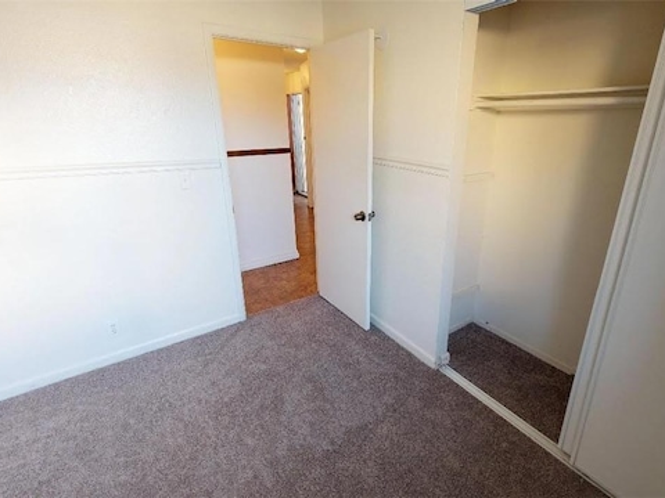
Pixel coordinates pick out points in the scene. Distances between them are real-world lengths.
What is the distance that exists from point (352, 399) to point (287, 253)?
2.23 metres

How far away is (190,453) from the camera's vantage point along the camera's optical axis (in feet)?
5.79

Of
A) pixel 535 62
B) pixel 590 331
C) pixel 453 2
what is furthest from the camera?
pixel 535 62

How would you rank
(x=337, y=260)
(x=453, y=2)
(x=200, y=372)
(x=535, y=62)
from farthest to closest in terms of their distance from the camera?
(x=337, y=260), (x=200, y=372), (x=535, y=62), (x=453, y=2)

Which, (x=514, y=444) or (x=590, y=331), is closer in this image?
(x=590, y=331)

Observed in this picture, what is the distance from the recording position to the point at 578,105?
5.65 feet

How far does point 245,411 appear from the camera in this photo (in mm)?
1994

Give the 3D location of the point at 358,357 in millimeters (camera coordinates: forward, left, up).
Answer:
(2374, -179, -712)

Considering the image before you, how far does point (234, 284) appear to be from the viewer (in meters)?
2.76

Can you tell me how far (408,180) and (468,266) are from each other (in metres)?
0.81

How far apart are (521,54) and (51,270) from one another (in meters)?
2.92

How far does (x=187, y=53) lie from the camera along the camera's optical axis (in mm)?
2187

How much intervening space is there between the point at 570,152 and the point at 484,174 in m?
0.50

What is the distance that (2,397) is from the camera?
2183mm

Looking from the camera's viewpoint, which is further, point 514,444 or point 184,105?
point 184,105

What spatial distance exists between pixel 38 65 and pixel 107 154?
0.47 metres

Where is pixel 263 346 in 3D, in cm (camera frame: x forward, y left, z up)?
(255, 46, -67)

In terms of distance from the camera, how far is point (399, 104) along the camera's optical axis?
208cm

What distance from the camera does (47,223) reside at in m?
2.08

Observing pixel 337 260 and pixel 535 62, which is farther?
pixel 337 260

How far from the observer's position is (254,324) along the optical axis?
281 centimetres

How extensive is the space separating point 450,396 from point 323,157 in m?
1.81

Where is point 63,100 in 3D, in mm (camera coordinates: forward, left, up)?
(1967, 1354, 756)
